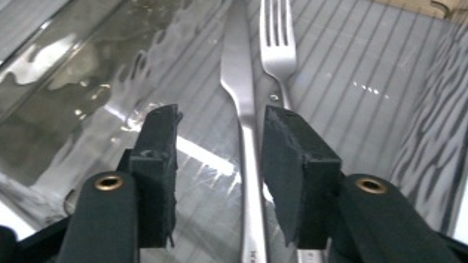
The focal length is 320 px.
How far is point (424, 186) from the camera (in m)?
0.121
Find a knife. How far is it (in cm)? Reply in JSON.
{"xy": [238, 80], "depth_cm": 21.2}
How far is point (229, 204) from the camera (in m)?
0.174
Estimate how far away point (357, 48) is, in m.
0.210
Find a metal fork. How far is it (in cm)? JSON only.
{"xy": [277, 42], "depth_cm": 22.1}
